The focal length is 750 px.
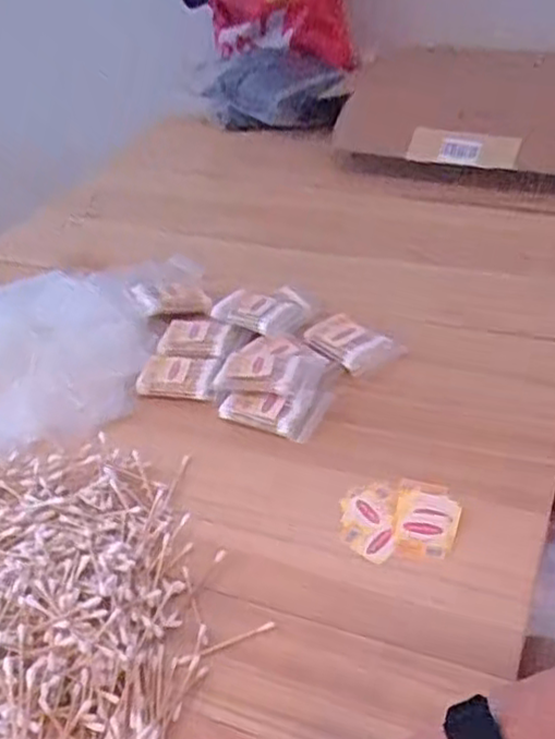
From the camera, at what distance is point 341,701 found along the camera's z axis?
0.453 metres

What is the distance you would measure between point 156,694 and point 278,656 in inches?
3.33

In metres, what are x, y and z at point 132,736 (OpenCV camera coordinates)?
(-0.089, 0.225, 0.430)

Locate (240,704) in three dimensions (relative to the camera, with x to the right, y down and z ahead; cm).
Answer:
(-2.4, 21.5, 45.5)

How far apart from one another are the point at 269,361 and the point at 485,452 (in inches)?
8.30

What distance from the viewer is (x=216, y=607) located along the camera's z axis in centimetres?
51.6

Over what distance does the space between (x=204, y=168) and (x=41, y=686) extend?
93.5 centimetres

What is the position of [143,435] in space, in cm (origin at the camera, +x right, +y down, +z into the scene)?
(-12.3, 6.1, 67.5)

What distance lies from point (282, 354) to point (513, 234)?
0.373 m

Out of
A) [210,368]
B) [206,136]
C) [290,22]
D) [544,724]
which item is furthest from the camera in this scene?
[290,22]

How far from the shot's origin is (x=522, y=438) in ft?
2.112

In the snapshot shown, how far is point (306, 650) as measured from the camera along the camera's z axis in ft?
1.593

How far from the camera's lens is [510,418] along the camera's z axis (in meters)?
0.664

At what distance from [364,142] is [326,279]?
0.449 metres

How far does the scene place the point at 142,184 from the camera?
4.145 feet

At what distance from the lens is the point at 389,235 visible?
0.965 m

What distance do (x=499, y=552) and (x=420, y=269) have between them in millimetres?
425

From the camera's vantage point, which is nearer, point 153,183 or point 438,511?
point 438,511

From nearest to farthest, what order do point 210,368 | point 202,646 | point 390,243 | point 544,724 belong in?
point 544,724 → point 202,646 → point 210,368 → point 390,243

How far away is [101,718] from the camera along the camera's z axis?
1.423 feet

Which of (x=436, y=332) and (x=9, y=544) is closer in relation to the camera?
(x=9, y=544)

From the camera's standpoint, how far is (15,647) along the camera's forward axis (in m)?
0.455
